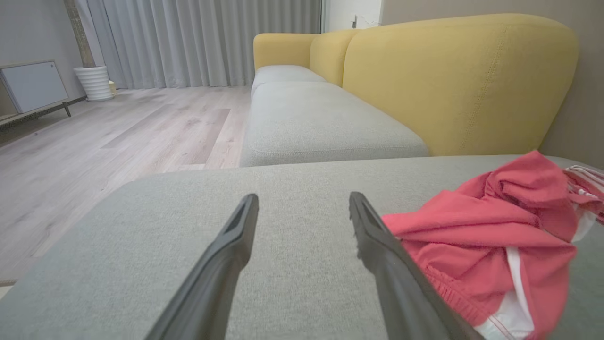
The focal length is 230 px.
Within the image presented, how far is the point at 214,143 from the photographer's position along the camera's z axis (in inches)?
60.57

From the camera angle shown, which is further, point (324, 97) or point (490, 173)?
point (324, 97)

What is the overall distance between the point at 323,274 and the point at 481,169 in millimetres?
401

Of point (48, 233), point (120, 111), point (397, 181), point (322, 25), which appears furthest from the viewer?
point (322, 25)

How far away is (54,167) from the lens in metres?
1.222

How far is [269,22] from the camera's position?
3178 millimetres

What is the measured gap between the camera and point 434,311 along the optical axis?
0.054 metres

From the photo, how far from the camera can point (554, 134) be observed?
64.2cm

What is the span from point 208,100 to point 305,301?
2.835 meters

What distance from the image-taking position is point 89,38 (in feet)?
8.985

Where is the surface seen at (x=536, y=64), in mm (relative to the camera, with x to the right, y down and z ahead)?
(579, -285, 532)

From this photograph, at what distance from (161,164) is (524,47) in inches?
60.02

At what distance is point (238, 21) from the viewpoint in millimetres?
3113

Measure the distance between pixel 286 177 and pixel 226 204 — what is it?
0.391ft

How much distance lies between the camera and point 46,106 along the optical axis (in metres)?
1.795

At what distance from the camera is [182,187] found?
1.294 feet

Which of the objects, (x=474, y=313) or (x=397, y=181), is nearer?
(x=474, y=313)

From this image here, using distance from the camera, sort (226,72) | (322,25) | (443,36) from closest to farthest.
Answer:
(443,36) → (322,25) → (226,72)

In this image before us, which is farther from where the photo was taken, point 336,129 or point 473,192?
point 336,129

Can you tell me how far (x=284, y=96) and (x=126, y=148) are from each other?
1129 millimetres

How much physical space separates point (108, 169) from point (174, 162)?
34.1 centimetres

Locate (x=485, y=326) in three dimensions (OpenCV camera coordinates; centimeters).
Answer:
(14.5, 11.5, 17.3)

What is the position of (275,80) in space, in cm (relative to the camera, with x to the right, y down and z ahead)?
(-18.5, -70.6, 161.8)
